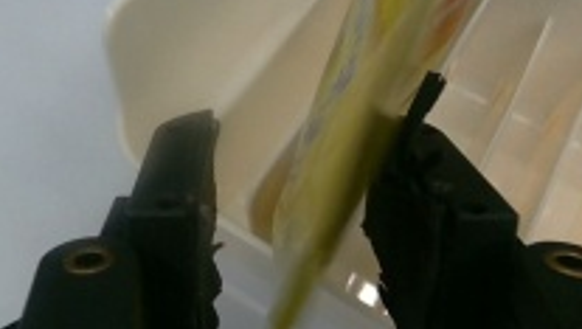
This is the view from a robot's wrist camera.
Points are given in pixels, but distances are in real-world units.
point-to-point distance the spot at x=26, y=240–the spot at x=133, y=77: 8.8 cm.
the spot at x=133, y=77 observed depth: 20.1 cm.
front-most of the spot at x=485, y=316, the spot at x=26, y=240: The spot at x=485, y=316.
the spot at x=167, y=223 depth estimate: 7.4 cm.
closest to lens, the spot at x=1, y=116 or the spot at x=161, y=246: The spot at x=161, y=246.
the spot at x=15, y=201 range from camera: 24.6 cm.
